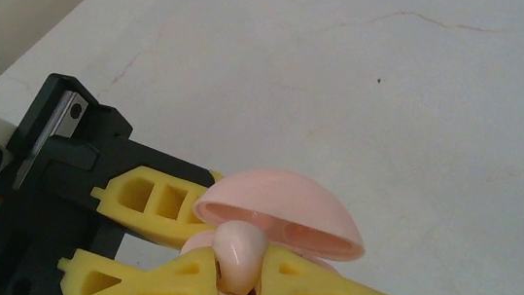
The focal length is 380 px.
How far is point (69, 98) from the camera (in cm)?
14.6
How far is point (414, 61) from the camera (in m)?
0.286
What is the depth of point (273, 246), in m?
0.091
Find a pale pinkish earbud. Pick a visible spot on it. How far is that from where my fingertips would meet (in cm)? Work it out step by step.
Where the fingertips would meet: pixel (240, 269), depth ≈ 9.4 cm
Pale pinkish earbud: pixel (240, 243), depth ≈ 8.3 cm
Forward = object depth − fingertip depth = 8.3 − 9.4 = -1.1 cm
Right of the fingertips ≈ 0.0 cm
Down from the fingertips ≈ -0.9 cm
Straight-line distance = √(forward² + right² + down²) = √((-1.1)² + 0.0² + (-0.9)²) = 1.4 cm
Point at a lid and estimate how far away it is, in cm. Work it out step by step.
Pixel: (300, 215)
Edge pixels: (212, 186), (359, 233)
Size in the image = √((359 − 212)² + (233 − 186)²) = 154 px
Real size ≈ 4.1 cm
Depth = focal length × real size ÷ size in the image = 380 × 4.1 ÷ 154 = 10.1 cm
